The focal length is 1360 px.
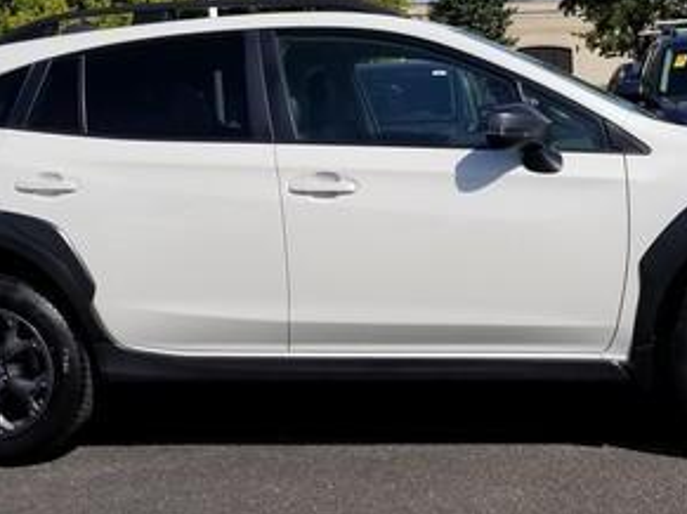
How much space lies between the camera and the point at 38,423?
5.28 metres

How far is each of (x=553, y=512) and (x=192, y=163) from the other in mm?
1854

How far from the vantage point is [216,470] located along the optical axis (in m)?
5.18

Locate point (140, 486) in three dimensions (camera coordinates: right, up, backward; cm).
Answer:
(-75, -85, -503)

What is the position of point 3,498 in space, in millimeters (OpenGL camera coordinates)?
(-1234, -880, -4980)

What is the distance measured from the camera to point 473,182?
4.91 meters

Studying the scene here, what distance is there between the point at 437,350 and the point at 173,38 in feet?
5.25

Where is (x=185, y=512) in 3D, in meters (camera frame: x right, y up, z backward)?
(-0.54, -0.88, -4.69)

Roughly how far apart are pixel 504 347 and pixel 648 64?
6.11 meters

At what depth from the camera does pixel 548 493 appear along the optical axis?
4676mm

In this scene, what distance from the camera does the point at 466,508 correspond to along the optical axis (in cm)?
457

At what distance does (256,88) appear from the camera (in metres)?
5.18

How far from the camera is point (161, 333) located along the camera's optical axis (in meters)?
5.17

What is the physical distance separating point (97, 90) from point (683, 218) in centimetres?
229

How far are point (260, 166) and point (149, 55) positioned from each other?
0.69 m

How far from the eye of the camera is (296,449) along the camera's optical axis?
17.7ft

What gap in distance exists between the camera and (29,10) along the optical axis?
23.0 meters

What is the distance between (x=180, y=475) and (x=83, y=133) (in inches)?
53.8
